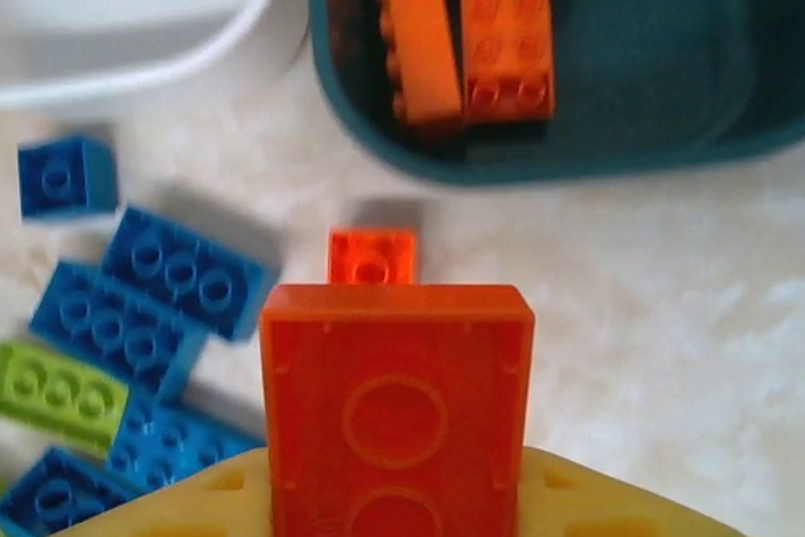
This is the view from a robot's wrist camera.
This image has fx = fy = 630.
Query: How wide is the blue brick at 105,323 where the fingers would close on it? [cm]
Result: 3.4cm
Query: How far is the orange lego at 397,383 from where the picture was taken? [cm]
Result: 7.8cm
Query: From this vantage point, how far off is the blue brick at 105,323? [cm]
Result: 24.9cm
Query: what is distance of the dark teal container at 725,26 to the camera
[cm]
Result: 23.1cm
